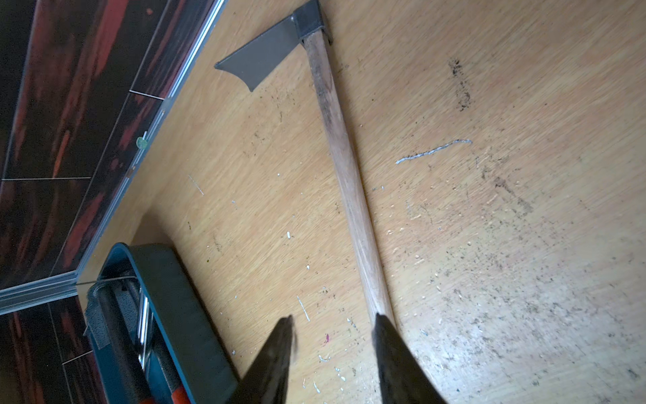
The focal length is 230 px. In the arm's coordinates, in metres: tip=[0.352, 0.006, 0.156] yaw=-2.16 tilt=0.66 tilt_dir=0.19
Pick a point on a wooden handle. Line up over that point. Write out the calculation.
Wooden handle: at (375, 291)
Going straight down, the gripper lands at: (328, 329)
Gap right in the image ≈ -0.017 m, after correcting for the viewing angle (in raw pixels, the point is right of the landing spot)
Gap up in the image ≈ -0.033 m, after correcting for the viewing angle (in raw pixels, the point is above the landing spot)
Image right, in the arm's axes = (cos(yaw), sin(yaw)) = (cos(-2.16), sin(-2.16)) = (-0.556, -0.831)
Image up, in the arm's axes = (-sin(yaw), cos(yaw)) = (0.831, -0.556)
Move = gap right × image right + gap up × image up = -0.017 × (-0.556, -0.831) + (-0.033) × (0.831, -0.556) = (-0.018, 0.032) m
Target = tip + move = (0.352, 0.006) + (-0.018, 0.032) = (0.334, 0.038) m
Length of the move = √((-0.018)² + 0.032²) = 0.037 m
Already lined up (within 0.02 m)? 0.037 ≥ 0.02, so no
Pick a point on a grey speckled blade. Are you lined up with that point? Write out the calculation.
Grey speckled blade: at (254, 61)
Going straight down, the gripper lands at: (328, 329)
Gap right in the image ≈ -0.162 m
Gap up in the image ≈ 0.201 m
Image right, in the arm's axes = (cos(yaw), sin(yaw)) = (cos(-2.16), sin(-2.16)) = (-0.556, -0.831)
Image up, in the arm's axes = (-sin(yaw), cos(yaw)) = (0.831, -0.556)
Move = gap right × image right + gap up × image up = -0.162 × (-0.556, -0.831) + 0.201 × (0.831, -0.556) = (0.257, 0.023) m
Target = tip + move = (0.352, 0.006) + (0.257, 0.023) = (0.609, 0.029) m
Length of the move = √(0.257² + 0.023²) = 0.258 m
Lined up (within 0.02 m)? 0.258 ≥ 0.02, so no
